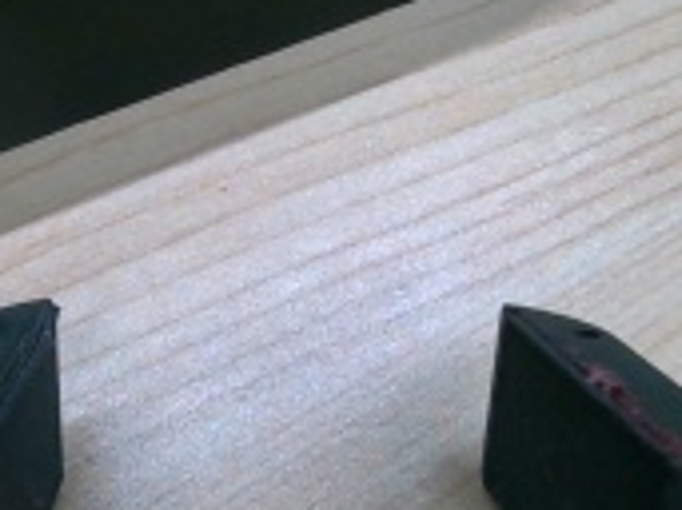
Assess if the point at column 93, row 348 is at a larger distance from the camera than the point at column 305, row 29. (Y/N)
N
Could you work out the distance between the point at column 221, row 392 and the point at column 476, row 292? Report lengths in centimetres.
~3.9 cm
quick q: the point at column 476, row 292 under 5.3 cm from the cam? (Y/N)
N
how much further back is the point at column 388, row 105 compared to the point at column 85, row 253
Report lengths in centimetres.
~2.5 cm
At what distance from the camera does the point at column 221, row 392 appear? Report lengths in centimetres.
~11.1 cm
